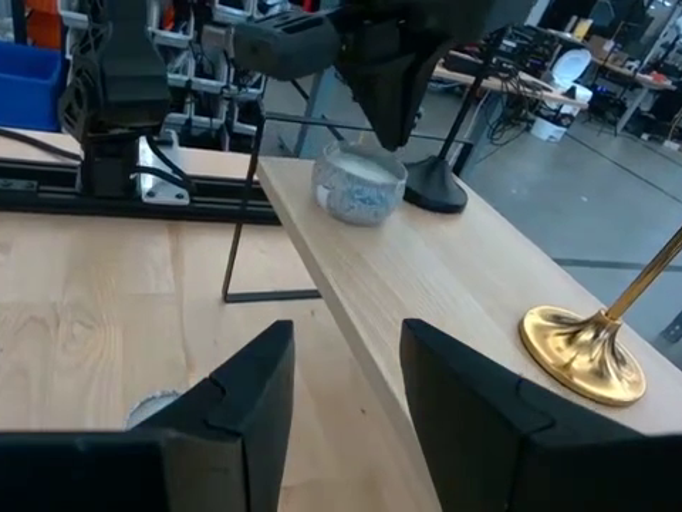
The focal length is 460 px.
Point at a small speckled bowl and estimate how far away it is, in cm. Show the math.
Location: (358, 196)
Opposite edges: (313, 177), (403, 192)
Size in pixels = √((403 - 313)² + (192 - 177)²) = 91 px
Physical size ≈ 5.8 cm
Distance from the camera = focal length · physical size / size in pixels = 460 · 5.8 / 91 = 29.3 cm
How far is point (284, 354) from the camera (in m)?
0.085
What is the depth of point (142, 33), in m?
0.399
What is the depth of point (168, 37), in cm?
182.4
